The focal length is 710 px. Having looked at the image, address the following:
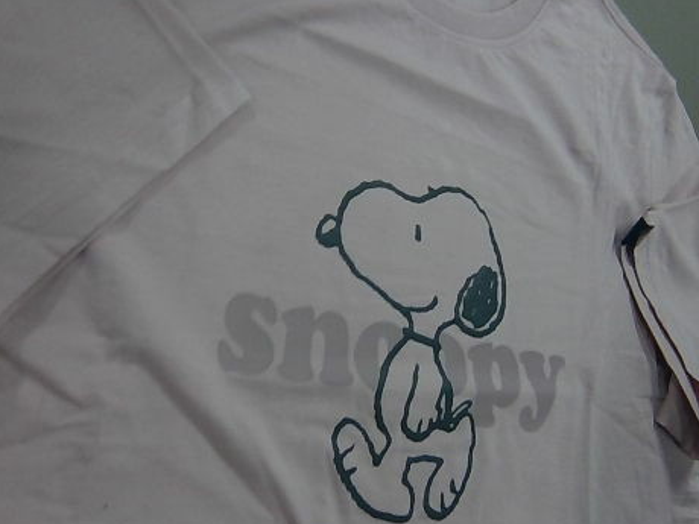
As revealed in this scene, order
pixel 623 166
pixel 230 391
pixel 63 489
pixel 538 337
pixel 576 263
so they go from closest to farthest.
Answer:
pixel 63 489 < pixel 230 391 < pixel 538 337 < pixel 576 263 < pixel 623 166

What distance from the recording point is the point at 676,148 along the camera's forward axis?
503mm

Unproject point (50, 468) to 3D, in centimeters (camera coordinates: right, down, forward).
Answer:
(-10.5, 7.3, 24.6)

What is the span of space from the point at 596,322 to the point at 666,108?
0.177 meters

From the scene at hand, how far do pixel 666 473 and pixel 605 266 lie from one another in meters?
0.138

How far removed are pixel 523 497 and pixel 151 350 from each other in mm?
218

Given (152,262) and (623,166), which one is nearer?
(152,262)

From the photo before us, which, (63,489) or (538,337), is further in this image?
(538,337)

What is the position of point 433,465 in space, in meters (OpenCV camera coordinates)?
(0.041, 0.099, 0.344)

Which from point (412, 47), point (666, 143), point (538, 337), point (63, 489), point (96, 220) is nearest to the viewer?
point (63, 489)

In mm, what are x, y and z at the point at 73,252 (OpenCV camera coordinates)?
(-102, -3, 261)

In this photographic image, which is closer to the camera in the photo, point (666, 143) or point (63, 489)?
point (63, 489)

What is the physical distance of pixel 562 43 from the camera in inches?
17.61

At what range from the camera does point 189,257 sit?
28.7 centimetres

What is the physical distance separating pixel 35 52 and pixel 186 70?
0.059 meters

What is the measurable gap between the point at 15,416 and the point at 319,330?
0.130 metres

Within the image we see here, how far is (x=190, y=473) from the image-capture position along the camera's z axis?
27.4 centimetres

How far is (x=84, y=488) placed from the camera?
251 mm

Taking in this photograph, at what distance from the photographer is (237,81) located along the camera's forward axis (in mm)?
312

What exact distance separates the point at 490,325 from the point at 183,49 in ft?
0.677

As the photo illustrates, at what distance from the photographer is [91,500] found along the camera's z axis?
25.2 cm

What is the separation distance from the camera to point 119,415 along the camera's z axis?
261mm

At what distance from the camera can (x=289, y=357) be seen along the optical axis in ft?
1.005
